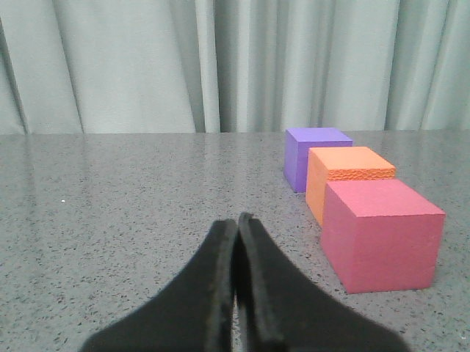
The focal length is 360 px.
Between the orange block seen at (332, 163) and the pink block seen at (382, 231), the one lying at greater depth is the orange block.
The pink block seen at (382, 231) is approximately 8.7 centimetres in width.
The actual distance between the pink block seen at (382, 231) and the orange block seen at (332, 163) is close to 9.8 centimetres.
